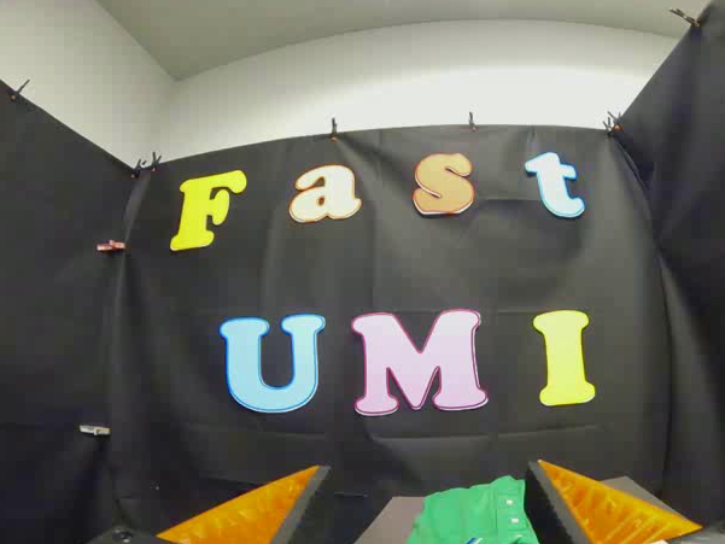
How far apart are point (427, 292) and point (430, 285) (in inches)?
1.03

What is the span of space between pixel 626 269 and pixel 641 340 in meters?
0.260

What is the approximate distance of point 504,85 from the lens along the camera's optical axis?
1656 millimetres

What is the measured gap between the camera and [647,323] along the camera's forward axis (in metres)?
0.934

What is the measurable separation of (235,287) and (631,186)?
138.3 centimetres

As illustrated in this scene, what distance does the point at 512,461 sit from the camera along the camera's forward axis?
2.877 feet

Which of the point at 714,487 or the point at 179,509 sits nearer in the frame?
the point at 714,487

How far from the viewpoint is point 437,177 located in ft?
4.180

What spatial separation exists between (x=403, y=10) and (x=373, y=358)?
242.2 centimetres

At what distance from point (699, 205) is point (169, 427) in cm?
171.7

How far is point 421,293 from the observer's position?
43.96 inches

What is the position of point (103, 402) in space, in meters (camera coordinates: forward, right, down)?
(1.067, -0.915, 0.468)

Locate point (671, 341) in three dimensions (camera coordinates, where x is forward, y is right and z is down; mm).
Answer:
(872, 885, 219)

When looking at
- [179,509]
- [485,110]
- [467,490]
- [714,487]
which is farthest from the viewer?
[485,110]

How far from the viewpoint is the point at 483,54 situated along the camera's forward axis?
180.3 centimetres

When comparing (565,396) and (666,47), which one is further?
(666,47)

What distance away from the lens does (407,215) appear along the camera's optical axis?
1232mm

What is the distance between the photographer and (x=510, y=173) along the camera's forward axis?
1.236 meters

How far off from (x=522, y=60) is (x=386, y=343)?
6.090ft

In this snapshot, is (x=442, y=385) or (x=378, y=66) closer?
(x=442, y=385)

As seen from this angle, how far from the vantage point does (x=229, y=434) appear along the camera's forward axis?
40.10 inches

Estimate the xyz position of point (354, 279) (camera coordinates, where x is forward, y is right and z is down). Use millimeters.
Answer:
(1168, -26, 24)

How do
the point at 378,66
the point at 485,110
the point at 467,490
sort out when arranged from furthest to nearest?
the point at 378,66 → the point at 485,110 → the point at 467,490
